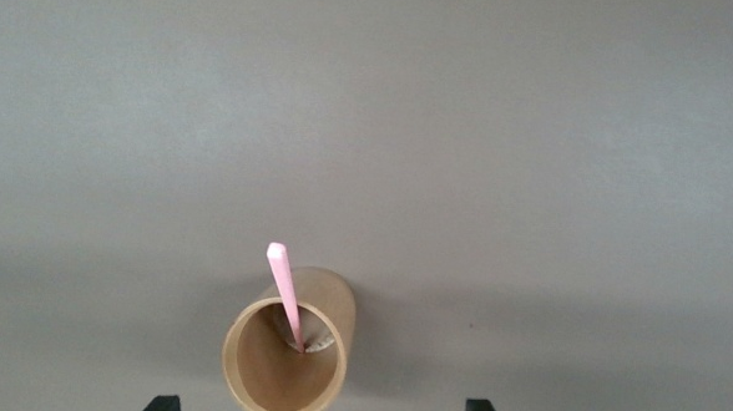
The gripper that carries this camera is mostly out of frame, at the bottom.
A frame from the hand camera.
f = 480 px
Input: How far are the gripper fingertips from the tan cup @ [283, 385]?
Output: ~20 cm
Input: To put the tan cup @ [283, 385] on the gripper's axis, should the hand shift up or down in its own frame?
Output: down
